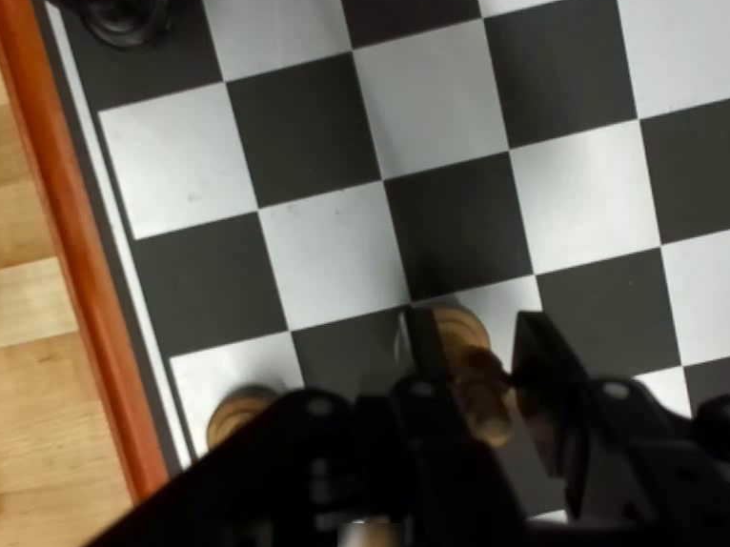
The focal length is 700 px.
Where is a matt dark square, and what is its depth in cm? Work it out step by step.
Position in the image: (454, 203)
Endpoints: (397, 241), (520, 212)
Size in pixels = √((520 - 397)² + (241 - 212)²) = 126 px
Physical size ≈ 3.9 cm
Distance from the camera = focal length × physical size / size in pixels = 700 × 3.9 / 126 = 21.7 cm
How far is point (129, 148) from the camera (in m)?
0.216
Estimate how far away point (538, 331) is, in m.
0.153
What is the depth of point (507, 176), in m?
0.216
